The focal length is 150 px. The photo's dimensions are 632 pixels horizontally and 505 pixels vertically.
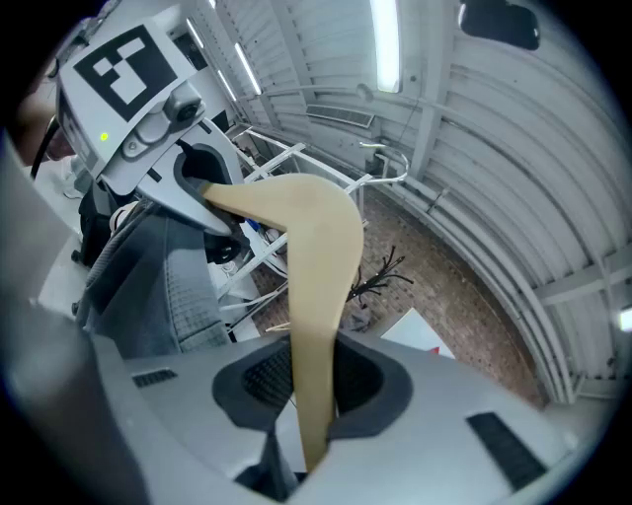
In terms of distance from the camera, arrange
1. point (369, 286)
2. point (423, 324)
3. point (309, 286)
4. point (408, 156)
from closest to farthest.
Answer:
point (309, 286)
point (423, 324)
point (369, 286)
point (408, 156)

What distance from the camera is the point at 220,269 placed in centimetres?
111.9

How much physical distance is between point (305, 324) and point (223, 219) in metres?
0.12

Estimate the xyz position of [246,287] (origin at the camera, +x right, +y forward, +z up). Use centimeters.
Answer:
(-68.0, 133.2, -33.3)

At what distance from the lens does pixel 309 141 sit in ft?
7.69

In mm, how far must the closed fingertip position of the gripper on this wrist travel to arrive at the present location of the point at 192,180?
174

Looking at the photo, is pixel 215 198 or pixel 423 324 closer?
pixel 215 198

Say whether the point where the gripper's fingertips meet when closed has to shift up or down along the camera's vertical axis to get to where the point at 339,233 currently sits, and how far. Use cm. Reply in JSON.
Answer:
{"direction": "up", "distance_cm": 6.6}

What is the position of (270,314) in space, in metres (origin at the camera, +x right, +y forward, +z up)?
(-0.493, 1.453, -0.641)

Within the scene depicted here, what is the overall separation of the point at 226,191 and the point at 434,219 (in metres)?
1.70

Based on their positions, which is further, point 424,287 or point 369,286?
point 424,287

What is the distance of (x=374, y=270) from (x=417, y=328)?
0.80 metres

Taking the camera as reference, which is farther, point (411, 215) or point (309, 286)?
point (411, 215)

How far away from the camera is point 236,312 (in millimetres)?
1398

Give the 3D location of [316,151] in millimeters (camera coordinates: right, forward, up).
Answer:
(-14, 2159, 1658)

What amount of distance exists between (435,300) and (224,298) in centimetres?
190.1

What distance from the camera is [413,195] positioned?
4.301 ft

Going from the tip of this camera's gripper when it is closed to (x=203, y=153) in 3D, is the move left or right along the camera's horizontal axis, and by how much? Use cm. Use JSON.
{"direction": "left", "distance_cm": 9.5}

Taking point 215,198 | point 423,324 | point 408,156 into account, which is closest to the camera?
point 215,198

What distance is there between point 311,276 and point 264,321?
5.298 ft

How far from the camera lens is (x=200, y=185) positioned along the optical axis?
4.59 inches

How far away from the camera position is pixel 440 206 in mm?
1105

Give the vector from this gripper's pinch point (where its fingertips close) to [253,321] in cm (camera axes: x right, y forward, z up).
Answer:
(-68.3, 134.8, -68.4)

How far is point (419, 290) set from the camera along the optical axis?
4.023ft

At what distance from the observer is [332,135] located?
172.4 cm

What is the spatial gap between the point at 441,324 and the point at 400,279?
23.32 inches

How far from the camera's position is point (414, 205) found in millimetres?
1361
